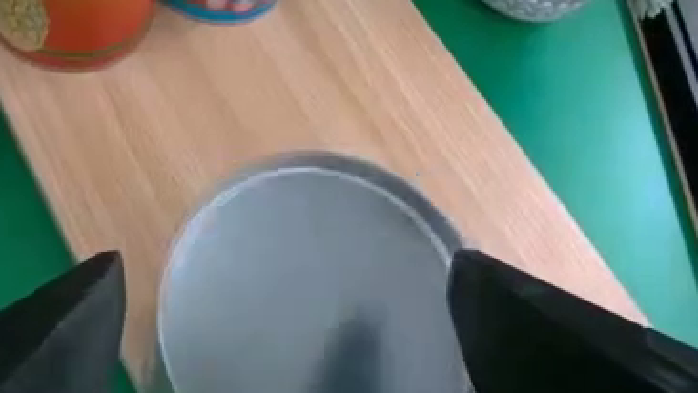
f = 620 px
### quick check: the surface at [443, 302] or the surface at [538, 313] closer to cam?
surface at [538, 313]

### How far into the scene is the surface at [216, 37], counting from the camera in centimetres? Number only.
26.0

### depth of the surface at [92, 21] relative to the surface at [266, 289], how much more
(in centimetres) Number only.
7.6

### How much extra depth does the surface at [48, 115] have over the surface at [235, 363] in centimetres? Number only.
9.3

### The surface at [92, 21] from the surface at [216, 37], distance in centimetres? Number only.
6.3

